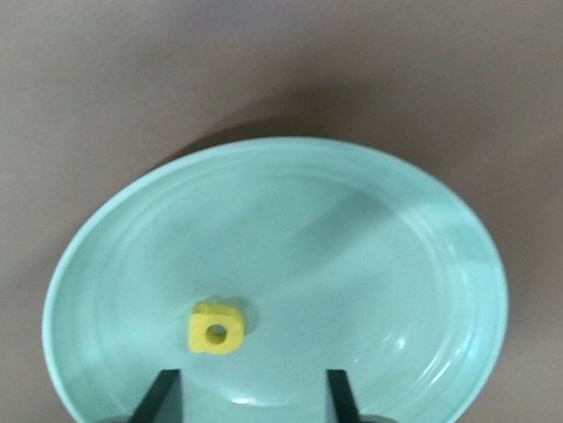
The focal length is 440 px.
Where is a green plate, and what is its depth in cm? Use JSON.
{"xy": [426, 288], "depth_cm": 20.2}
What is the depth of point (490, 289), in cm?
18.8
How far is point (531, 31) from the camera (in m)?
0.17
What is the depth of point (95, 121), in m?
0.17
